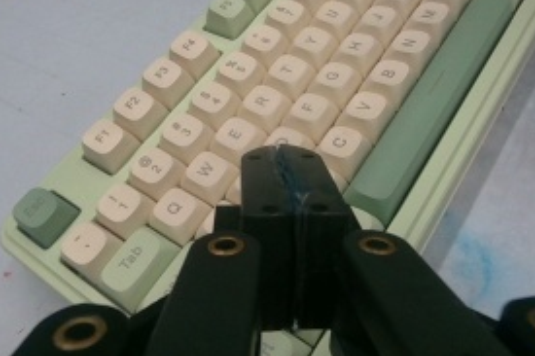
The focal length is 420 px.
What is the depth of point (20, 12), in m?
0.315
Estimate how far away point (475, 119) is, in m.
0.157
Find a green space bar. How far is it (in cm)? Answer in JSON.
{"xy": [380, 185], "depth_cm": 14.2}
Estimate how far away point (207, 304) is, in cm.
6.4
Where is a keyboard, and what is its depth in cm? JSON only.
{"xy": [358, 69], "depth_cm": 17.3}
